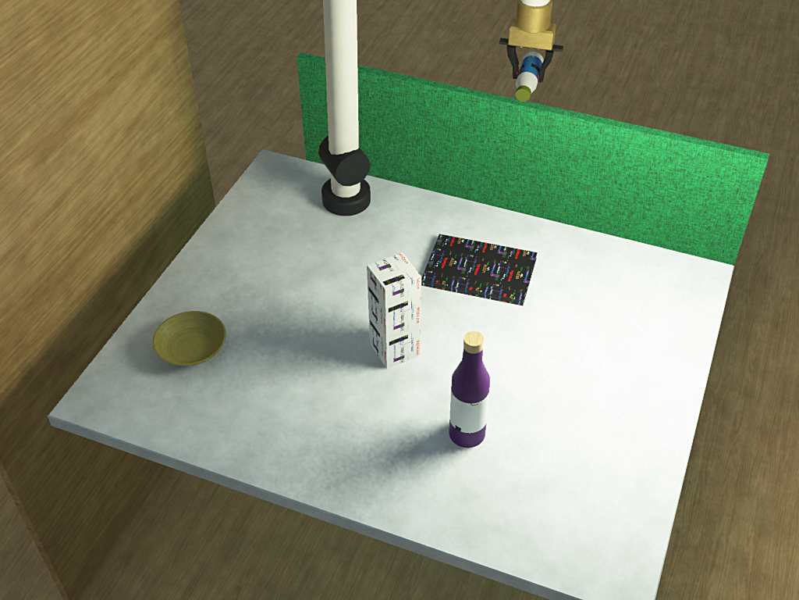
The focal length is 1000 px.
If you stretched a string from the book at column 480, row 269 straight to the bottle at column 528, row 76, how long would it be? 0.44 m
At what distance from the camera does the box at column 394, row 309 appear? 1.65 m
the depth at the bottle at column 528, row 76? 2.05 m
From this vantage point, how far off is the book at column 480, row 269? 1.90 m
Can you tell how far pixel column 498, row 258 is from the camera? 1.92 m
